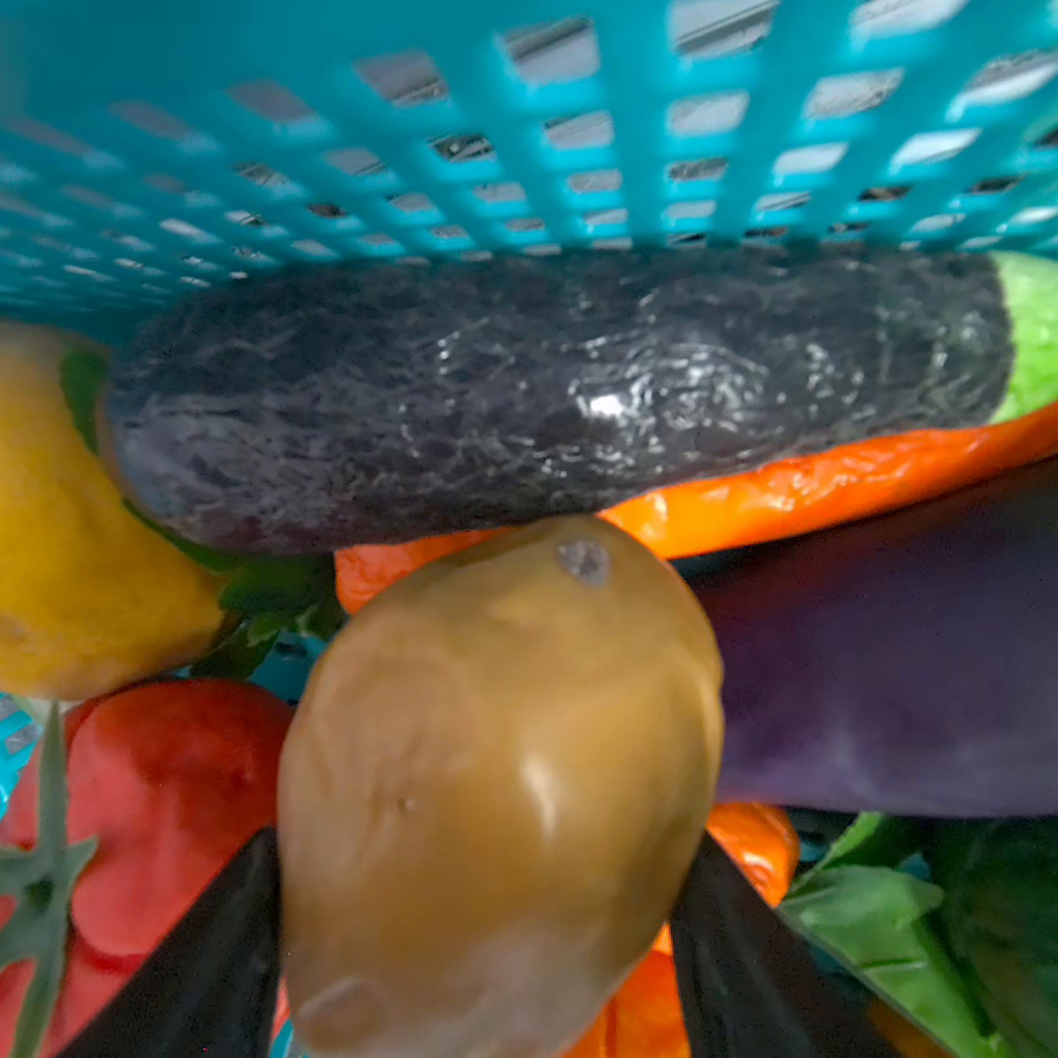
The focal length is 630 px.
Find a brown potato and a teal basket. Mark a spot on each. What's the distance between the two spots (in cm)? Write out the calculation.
Brown potato: at (502, 754), depth ~ 7.1 cm
Teal basket: at (49, 141), depth ~ 5.5 cm
Gap in the image plane ~ 6.9 cm
Depth gap = 7.1 - 5.5 = 1.6 cm
Distance = sqrt(gap in the image plane**2 + depth gap**2) = sqrt(6.9**2 + 1.6**2) = 7.1 cm
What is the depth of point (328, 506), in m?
0.092
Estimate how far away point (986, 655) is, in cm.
8.8
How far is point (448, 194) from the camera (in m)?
0.069
